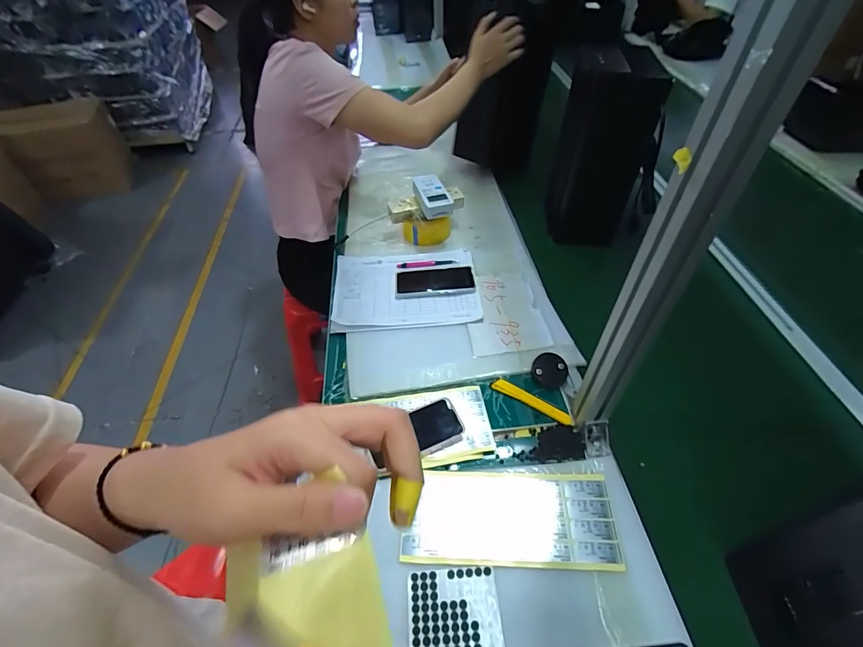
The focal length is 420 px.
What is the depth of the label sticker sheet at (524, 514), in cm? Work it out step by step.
Opposite edges: (400, 540), (620, 544)
Actual span parallel to the image plane: about 29.7 cm
Span in the image = sqrt((620 - 400)^2 + (544 - 540)^2) = 220 px
Depth = focal length * actual span / span in the image = 420 * 29.7 / 220 = 56.7 cm
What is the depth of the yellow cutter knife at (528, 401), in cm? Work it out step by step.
Opposite edges: (493, 382), (574, 423)
Actual span parallel to the image plane: about 14.9 cm
Span in the image = sqrt((574 - 493)^2 + (423 - 382)^2) = 91 px
Depth = focal length * actual span / span in the image = 420 * 14.9 / 91 = 68.8 cm
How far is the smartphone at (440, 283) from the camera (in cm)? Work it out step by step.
Opposite edges: (395, 285), (474, 278)
Actual span parallel to the image plane: about 16.4 cm
Span in the image = sqrt((474 - 395)^2 + (285 - 278)^2) = 79 px
Depth = focal length * actual span / span in the image = 420 * 16.4 / 79 = 87.2 cm
